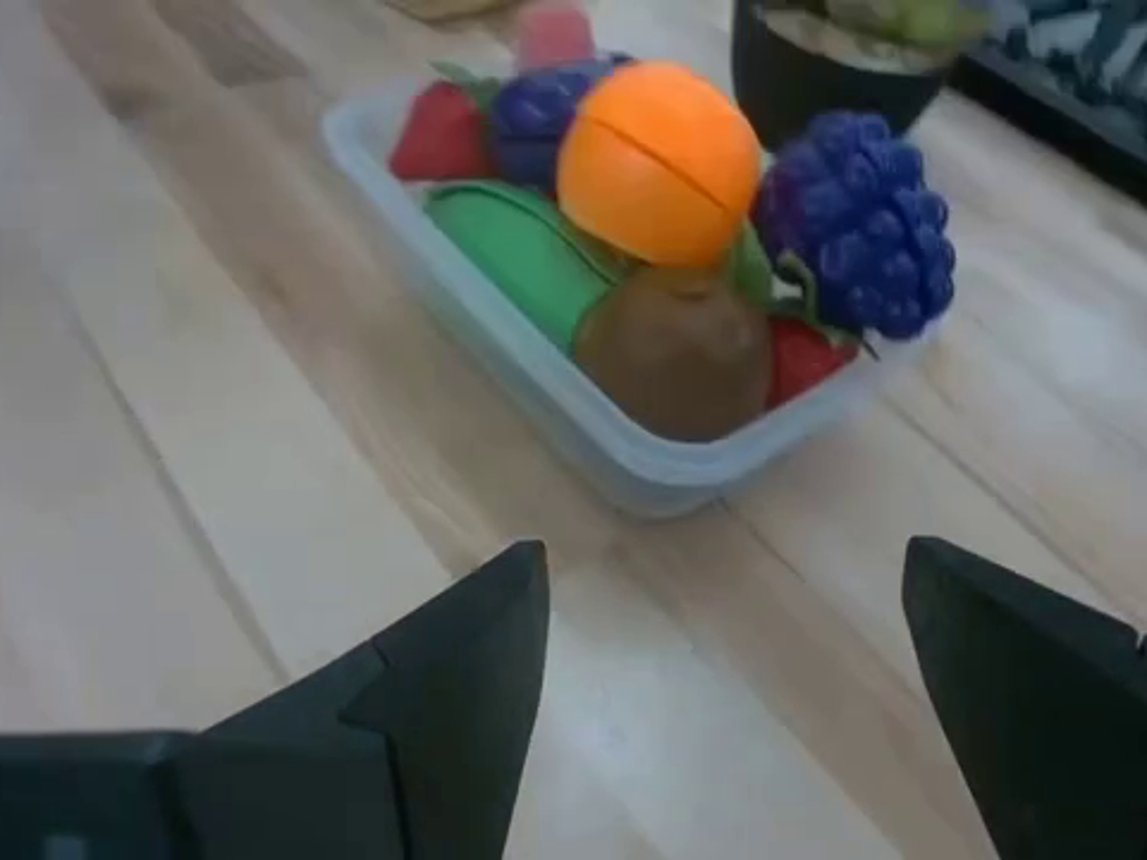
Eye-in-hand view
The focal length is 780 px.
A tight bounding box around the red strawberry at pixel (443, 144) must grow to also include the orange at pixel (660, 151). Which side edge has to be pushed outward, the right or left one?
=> right
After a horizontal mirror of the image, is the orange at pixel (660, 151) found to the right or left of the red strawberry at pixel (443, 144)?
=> left
